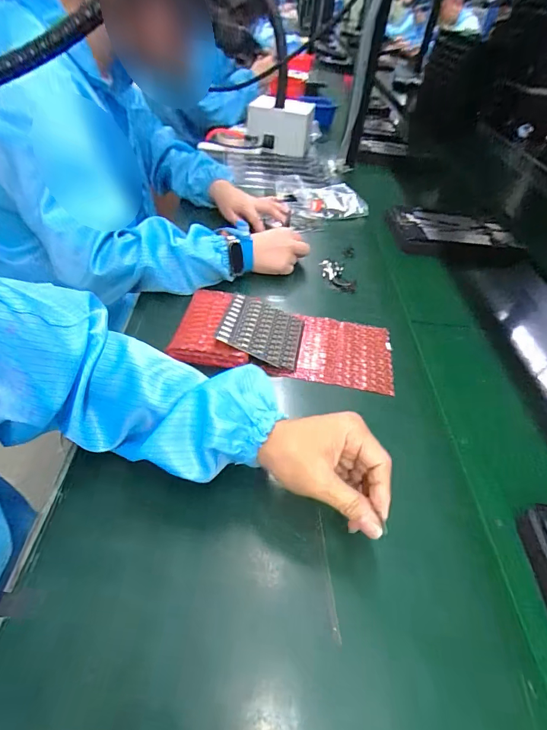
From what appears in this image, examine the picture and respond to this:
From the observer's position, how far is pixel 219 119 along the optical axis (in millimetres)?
1277

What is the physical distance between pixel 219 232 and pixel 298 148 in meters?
0.67

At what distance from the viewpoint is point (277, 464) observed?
295mm

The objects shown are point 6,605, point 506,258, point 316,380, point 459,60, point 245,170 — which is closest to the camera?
point 6,605

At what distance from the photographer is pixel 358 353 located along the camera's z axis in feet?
1.63

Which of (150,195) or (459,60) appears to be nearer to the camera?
(150,195)

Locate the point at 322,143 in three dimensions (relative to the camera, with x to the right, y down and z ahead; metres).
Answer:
(0.153, -0.691, 1.224)

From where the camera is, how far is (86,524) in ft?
1.10

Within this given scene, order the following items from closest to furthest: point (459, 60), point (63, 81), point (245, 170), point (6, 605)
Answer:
1. point (6, 605)
2. point (63, 81)
3. point (245, 170)
4. point (459, 60)

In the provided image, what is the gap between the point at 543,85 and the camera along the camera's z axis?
1590 millimetres

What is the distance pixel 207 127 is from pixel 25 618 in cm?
133.6

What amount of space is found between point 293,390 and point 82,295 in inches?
9.56

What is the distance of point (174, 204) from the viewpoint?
802 millimetres

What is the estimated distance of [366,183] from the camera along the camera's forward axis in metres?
1.17

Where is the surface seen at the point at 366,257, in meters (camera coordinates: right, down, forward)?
(0.153, -0.177, 0.643)

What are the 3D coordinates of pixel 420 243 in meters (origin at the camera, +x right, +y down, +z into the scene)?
(0.277, -0.228, 0.732)

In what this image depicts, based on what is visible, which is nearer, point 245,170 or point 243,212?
point 243,212

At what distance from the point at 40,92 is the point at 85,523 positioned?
0.53 m

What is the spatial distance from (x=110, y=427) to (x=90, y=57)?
574 millimetres

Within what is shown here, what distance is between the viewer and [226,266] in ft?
1.87

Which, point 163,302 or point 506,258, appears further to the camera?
point 506,258

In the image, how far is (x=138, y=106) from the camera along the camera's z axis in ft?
2.53

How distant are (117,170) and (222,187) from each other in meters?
0.23
